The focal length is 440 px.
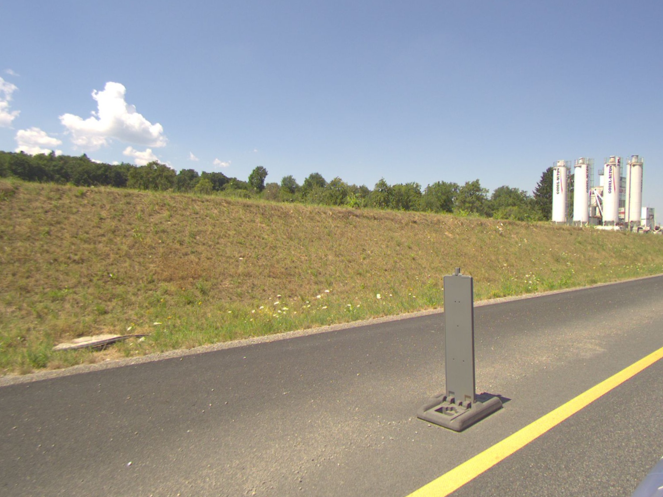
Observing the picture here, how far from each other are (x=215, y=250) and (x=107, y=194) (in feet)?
11.0

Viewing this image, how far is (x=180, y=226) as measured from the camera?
12153 mm

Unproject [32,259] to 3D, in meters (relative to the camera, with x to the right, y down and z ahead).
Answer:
(-6.32, 0.21, 9.13)

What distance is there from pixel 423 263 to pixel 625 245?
27981 millimetres

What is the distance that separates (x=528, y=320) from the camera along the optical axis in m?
8.63

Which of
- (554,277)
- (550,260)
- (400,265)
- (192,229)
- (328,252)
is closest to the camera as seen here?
(192,229)

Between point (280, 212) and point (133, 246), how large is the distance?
585 cm

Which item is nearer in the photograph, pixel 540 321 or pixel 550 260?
pixel 540 321

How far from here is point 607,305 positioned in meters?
10.7

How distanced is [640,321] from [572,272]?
14.8m

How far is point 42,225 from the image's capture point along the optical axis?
1004cm

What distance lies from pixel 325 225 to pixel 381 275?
2.95m

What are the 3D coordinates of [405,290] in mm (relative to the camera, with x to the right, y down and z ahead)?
(2386, 1314, 14053)

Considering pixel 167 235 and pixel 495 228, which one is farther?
pixel 495 228

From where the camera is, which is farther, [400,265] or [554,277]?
[554,277]

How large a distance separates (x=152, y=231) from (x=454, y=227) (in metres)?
15.2

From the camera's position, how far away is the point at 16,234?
9.49 meters

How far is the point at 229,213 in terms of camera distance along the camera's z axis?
553 inches

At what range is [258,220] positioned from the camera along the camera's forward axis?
1443 centimetres

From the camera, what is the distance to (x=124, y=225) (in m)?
11.1

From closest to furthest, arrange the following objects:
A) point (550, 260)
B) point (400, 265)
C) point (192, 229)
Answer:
point (192, 229)
point (400, 265)
point (550, 260)

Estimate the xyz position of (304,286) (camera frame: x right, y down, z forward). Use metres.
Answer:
(-0.74, 1.03, 12.24)

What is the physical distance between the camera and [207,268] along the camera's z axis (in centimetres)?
1115
